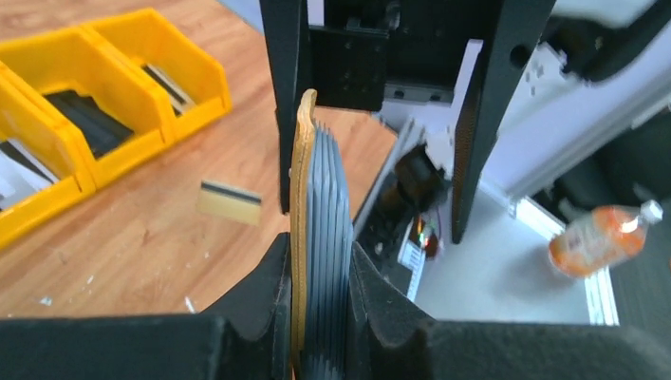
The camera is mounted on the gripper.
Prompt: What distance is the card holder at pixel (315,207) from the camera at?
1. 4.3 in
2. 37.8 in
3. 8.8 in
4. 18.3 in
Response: 1

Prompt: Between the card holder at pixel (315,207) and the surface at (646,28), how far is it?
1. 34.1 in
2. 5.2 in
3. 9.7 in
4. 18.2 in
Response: 4

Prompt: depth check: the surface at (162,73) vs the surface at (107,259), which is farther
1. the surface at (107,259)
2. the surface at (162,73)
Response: 2

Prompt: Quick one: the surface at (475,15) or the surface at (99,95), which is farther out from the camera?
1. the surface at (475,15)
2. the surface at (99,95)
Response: 2

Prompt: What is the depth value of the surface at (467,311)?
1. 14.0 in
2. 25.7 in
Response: 2

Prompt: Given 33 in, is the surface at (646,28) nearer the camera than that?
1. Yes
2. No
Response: 1

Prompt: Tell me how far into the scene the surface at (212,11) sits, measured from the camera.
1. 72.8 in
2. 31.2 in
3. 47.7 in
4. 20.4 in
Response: 2

